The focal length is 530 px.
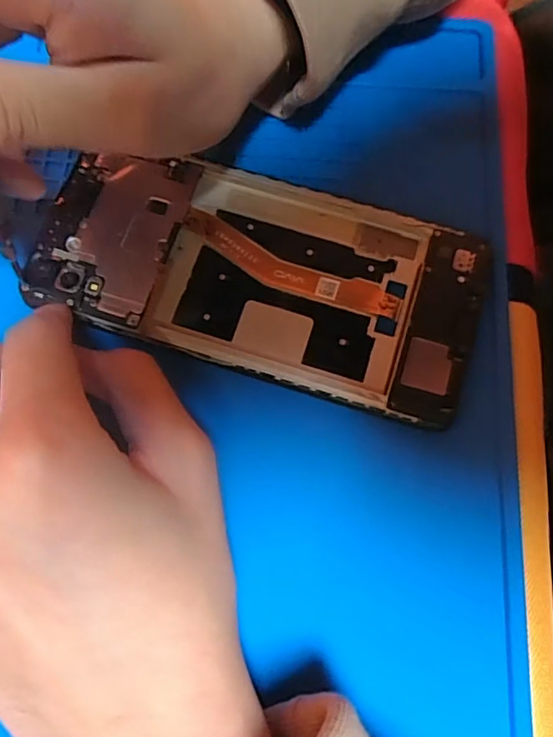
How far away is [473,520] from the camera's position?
0.167m

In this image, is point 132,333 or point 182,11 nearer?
point 182,11

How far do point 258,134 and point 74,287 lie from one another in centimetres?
9.1

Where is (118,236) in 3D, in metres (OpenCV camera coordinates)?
(-0.054, -0.045, 0.183)

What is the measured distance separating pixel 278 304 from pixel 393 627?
0.349ft

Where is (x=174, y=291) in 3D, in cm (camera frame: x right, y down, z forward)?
(-3.5, -2.6, 18.2)

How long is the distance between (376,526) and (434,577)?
0.023 m

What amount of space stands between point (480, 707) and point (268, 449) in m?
0.095

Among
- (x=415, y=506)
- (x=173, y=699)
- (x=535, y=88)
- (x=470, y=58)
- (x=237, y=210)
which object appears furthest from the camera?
(x=535, y=88)

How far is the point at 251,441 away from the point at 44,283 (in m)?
0.087

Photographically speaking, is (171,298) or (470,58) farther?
(470,58)

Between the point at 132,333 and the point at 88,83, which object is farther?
the point at 132,333

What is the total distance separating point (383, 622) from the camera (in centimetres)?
15.8

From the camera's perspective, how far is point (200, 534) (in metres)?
0.131

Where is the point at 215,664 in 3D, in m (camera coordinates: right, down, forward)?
(-0.015, 0.070, 0.126)

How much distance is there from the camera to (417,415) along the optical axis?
169 mm

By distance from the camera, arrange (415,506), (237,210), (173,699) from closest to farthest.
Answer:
1. (173,699)
2. (415,506)
3. (237,210)

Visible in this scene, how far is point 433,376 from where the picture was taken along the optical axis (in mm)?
170

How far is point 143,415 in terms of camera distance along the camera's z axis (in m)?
0.144

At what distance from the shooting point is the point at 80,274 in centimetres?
18.0

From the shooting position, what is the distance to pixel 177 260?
0.607 feet

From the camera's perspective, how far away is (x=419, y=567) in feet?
0.536

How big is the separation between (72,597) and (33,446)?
0.108ft
